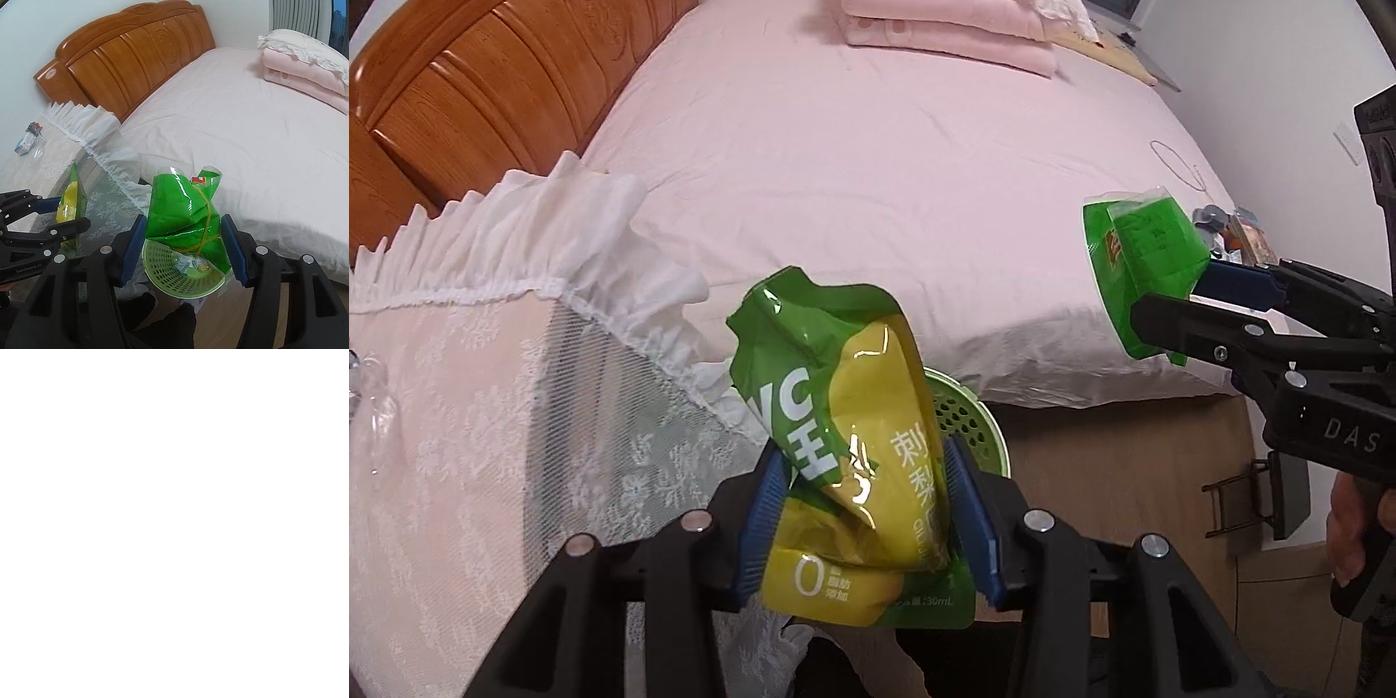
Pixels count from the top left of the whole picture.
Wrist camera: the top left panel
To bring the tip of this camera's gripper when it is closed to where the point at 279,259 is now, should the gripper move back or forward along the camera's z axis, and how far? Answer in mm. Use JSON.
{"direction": "back", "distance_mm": 67}

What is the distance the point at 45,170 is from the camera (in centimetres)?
30.8

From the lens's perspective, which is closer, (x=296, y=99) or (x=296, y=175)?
(x=296, y=175)

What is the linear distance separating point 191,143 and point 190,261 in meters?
0.48

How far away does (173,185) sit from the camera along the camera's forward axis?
0.410ft

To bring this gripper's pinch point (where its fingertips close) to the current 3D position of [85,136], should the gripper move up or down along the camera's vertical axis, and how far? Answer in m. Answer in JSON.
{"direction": "up", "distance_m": 0.121}

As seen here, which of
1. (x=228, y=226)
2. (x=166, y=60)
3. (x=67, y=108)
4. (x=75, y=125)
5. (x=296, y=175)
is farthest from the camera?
(x=166, y=60)

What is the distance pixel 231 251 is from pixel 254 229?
1.544ft

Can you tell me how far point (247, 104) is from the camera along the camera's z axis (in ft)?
2.35

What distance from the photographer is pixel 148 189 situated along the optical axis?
46.6cm

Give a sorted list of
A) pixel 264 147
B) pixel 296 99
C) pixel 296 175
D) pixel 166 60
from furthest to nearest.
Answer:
pixel 166 60 → pixel 296 99 → pixel 264 147 → pixel 296 175

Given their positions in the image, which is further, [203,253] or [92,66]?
[92,66]

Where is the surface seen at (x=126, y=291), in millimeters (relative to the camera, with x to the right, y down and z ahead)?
(-222, 521, 587)

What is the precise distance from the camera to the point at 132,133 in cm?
76.3

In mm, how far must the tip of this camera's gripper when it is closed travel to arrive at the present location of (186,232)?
12

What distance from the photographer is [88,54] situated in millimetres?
548

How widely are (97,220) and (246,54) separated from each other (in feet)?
5.19

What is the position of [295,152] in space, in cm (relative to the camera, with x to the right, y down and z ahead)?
(47.5, -8.8, 52.4)

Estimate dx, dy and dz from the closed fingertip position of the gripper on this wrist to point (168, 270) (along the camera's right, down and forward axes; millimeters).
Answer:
(-34, 325, 426)

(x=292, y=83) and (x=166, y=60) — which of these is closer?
(x=292, y=83)

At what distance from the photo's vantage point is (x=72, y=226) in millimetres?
136

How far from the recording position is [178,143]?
0.67m

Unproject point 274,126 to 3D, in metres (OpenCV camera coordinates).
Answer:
(0.439, -0.216, 0.612)

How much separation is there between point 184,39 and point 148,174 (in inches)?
40.46

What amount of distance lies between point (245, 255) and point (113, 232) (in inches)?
17.03

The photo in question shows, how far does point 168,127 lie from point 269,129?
1.462 feet

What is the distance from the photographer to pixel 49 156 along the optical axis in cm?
33.4
